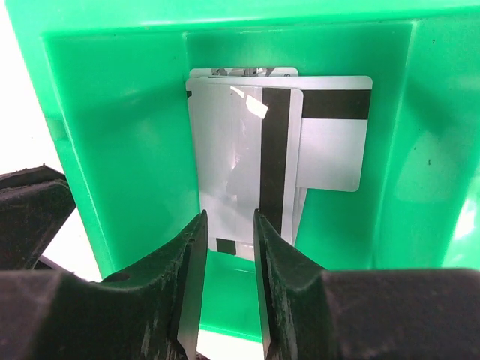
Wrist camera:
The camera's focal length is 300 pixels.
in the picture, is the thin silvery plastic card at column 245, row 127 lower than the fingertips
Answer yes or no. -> No
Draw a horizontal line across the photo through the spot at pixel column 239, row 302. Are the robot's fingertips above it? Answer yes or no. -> Yes
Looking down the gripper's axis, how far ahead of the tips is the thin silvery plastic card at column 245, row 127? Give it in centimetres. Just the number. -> 3.2
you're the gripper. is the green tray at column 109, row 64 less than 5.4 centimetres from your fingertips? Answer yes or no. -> No
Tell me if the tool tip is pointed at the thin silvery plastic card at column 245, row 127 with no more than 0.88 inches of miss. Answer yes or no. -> No
